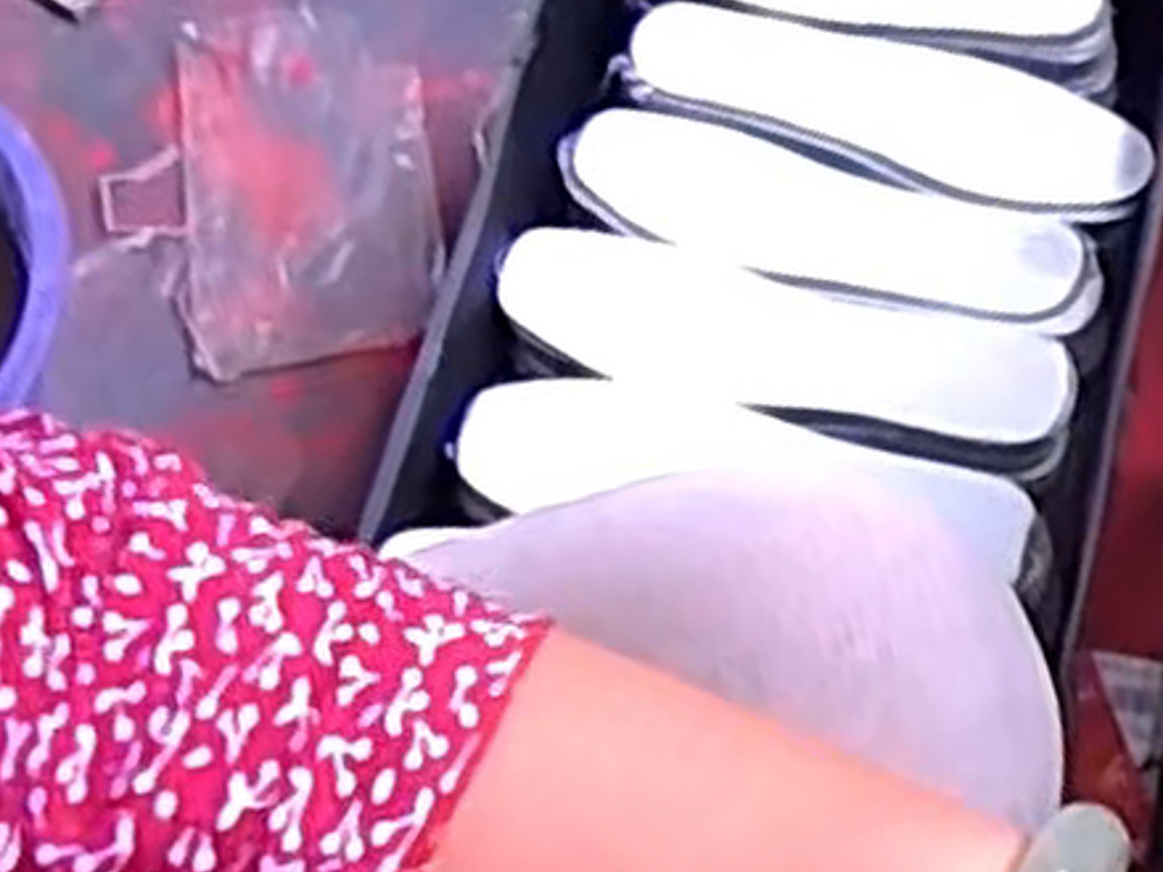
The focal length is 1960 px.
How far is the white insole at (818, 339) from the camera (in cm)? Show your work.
Edges: (496, 283), (1072, 414)
Physical size ≈ 24.3 cm
Size in pixels = sqrt((1072 - 496)^2 + (414 - 283)^2) = 591 px
Distance = focal length * physical size / size in pixels = 1960 * 24.3 / 591 = 80.6 cm
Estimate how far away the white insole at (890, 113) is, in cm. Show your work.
Edges: (626, 50), (1157, 172)
Physical size ≈ 24.4 cm
Size in pixels = sqrt((1157 - 626)^2 + (172 - 50)^2) = 545 px
Distance = focal length * physical size / size in pixels = 1960 * 24.4 / 545 = 87.8 cm
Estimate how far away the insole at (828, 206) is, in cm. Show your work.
Edges: (557, 148), (1099, 303)
Physical size ≈ 24.3 cm
Size in pixels = sqrt((1099 - 557)^2 + (303 - 148)^2) = 564 px
Distance = focal length * physical size / size in pixels = 1960 * 24.3 / 564 = 84.4 cm
